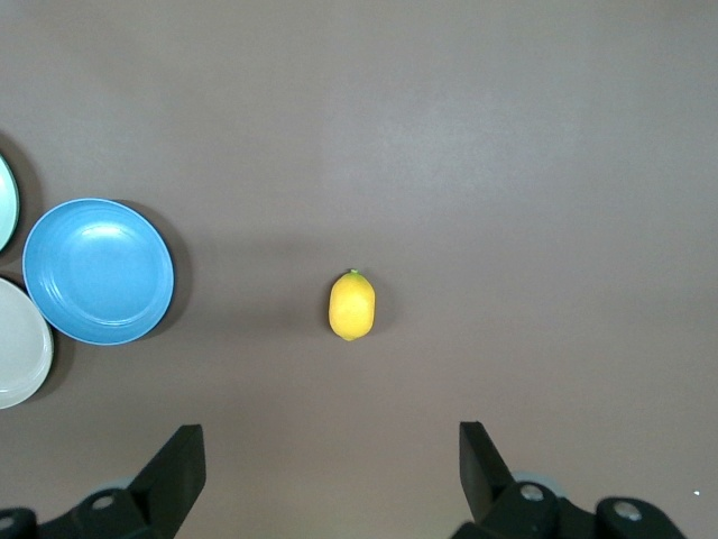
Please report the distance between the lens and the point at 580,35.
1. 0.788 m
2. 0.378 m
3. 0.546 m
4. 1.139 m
3. 0.546 m
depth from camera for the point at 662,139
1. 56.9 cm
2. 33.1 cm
1. 56.9 cm
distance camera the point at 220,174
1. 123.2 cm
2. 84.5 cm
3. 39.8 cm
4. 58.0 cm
4. 58.0 cm
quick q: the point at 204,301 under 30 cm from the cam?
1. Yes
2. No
2. No
